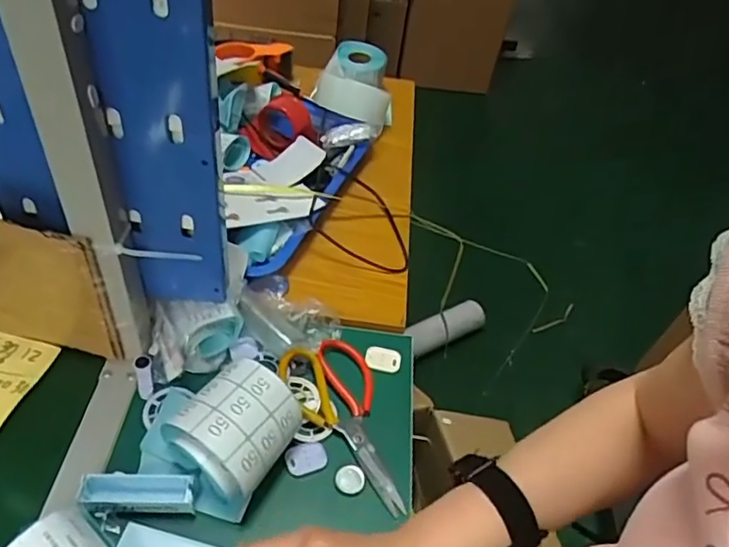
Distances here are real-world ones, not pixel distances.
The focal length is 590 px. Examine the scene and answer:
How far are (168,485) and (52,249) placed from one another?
24.0cm

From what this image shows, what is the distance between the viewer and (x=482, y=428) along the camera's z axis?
1.033 meters

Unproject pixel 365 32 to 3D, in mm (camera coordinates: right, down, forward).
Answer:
(2, -921, 2264)

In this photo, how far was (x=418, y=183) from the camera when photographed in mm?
1506

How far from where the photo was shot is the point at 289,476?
575mm

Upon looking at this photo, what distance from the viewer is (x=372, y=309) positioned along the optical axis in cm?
74.9

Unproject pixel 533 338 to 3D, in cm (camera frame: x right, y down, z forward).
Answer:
(46.2, 17.7, 165.0)

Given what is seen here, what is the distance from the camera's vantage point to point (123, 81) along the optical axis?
45.2cm

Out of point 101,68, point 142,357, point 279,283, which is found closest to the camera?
point 101,68

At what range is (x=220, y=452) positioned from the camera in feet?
1.658

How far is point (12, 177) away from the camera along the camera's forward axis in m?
0.520

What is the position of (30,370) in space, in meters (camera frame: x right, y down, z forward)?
(-0.354, 0.103, 0.610)

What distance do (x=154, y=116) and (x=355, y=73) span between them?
0.579m

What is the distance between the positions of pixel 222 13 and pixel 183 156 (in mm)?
2037

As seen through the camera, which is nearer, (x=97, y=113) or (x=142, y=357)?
(x=97, y=113)

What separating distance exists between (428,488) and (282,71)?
0.746m

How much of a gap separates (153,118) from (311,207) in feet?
1.069

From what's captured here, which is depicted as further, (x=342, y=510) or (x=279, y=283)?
(x=279, y=283)

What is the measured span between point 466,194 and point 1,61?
127.3cm

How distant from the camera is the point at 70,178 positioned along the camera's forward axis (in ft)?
1.531

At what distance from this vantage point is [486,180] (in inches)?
60.98

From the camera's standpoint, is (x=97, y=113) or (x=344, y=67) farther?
(x=344, y=67)

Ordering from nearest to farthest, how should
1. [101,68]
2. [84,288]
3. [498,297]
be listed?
[101,68]
[84,288]
[498,297]
